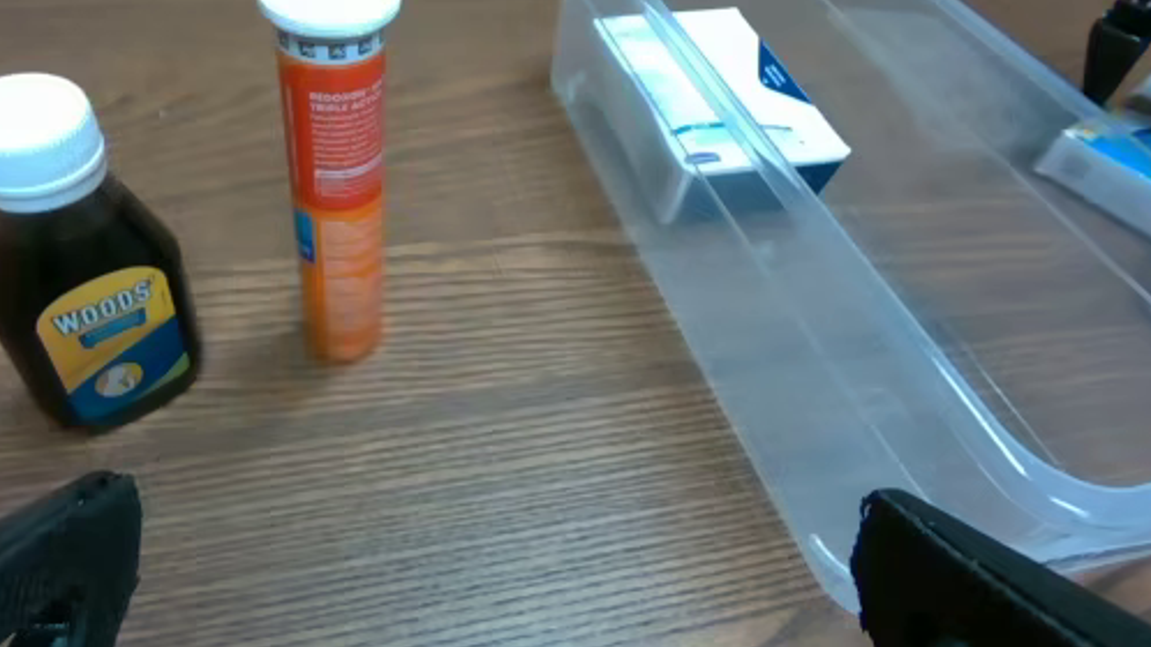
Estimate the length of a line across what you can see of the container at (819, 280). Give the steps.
True size ≈ 15.9 cm
Edge pixels: (677, 323), (1091, 107)
Size in the image = sqrt((1091 - 677)^2 + (323 - 107)^2) = 467 px
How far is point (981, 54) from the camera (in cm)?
29.0
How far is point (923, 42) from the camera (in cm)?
31.3
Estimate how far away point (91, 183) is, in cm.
18.2
